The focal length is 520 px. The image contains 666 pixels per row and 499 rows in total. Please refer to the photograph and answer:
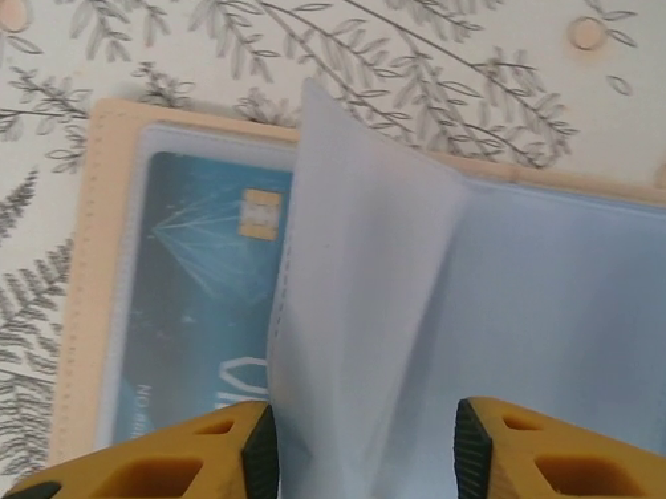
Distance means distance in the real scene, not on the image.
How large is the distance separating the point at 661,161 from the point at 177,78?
0.120 m

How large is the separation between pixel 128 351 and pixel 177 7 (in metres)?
0.086

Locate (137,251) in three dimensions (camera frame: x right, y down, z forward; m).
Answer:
(-0.048, 0.000, 0.132)

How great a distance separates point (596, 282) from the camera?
119 millimetres

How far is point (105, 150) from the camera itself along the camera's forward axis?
133 millimetres

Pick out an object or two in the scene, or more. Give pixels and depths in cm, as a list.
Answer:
- card holder (78, 289): 13.6 cm

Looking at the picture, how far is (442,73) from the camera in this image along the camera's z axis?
0.408 ft

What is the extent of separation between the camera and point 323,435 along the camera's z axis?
3.93 inches

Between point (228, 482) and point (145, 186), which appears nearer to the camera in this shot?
point (228, 482)

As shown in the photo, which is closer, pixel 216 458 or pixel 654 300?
pixel 216 458

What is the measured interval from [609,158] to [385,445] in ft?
0.288

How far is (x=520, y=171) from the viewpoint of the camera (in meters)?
0.124

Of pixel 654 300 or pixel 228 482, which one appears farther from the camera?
pixel 654 300

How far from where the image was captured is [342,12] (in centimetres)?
12.5

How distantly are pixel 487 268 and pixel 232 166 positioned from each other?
0.212ft

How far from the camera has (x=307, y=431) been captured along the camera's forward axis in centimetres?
9.9

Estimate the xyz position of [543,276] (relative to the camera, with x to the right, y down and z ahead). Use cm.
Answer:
(4.9, 0.6, 11.9)

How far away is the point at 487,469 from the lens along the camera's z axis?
0.241 feet
